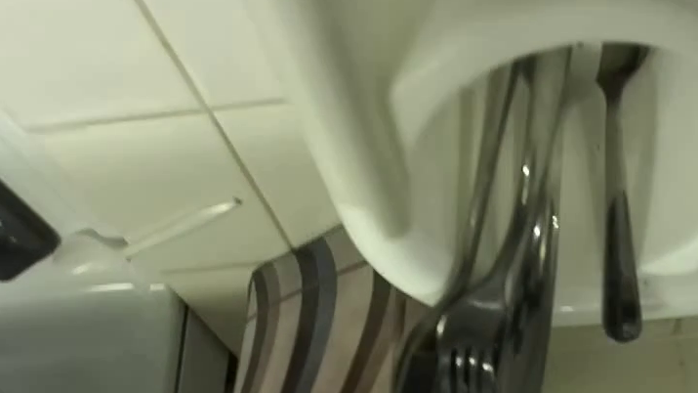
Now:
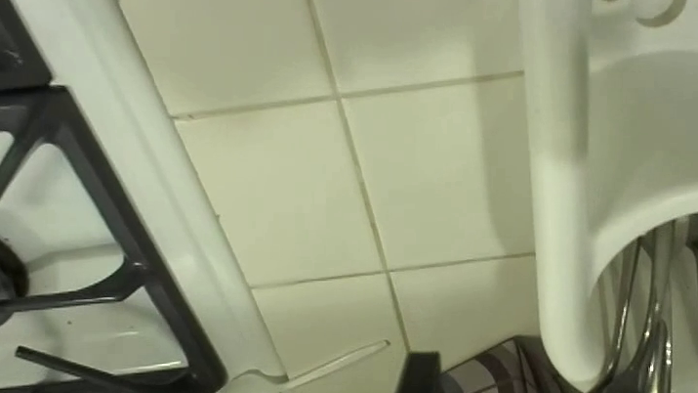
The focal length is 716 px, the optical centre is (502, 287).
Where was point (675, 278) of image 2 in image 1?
[574, 126]
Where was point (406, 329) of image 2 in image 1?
[257, 184]
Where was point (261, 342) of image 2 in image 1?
[78, 198]
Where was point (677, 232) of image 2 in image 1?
[578, 63]
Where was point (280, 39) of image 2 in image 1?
out of view
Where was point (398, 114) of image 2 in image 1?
out of view
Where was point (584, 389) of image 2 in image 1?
[424, 301]
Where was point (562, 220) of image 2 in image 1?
[306, 61]
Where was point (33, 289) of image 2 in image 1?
out of view
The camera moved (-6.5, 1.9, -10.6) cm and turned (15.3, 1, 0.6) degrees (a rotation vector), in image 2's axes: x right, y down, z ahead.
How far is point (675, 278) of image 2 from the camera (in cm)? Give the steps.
Same point in image 1: (574, 126)
Lens distortion: small
With the camera's turn undone = (574, 126) rotated by (-15.3, -1, -0.6) degrees = (559, 319)
Disparity in x = 559 - 675 = -116 px
Pixels from centre = 559 - 502 = 57 px
Depth = (focal length × move right - pixels from centre × move ahead) / disparity = (716 × (-6.5) - 57 × (-10.6)) / (-116) = (-4654 - (-604.2)) / (-116) = -4049.8 / (-116) = 34.9 cm
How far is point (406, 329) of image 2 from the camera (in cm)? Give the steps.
Same point in image 1: (257, 184)
Lens distortion: small
With the camera's turn undone = (257, 184) rotated by (-15.3, -1, -0.6) degrees = (243, 379)
Disparity in x = 243 - 406 = -163 px
Pixels from centre = 243 - 502 = -259 px
Depth = (focal length × move right - pixels from centre × move ahead) / disparity = (716 × (-6.5) - (-259) × (-10.6)) / (-163) = (-4654 - 2745.4) / (-163) = -7399.4 / (-163) = 45.4 cm
